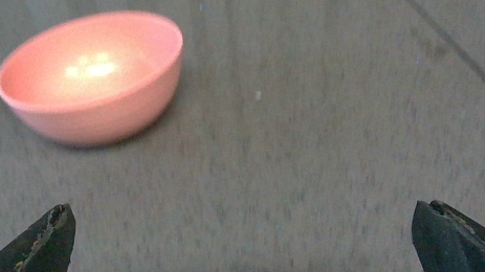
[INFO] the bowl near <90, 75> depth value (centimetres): 36.7
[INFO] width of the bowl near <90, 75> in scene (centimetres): 11.7
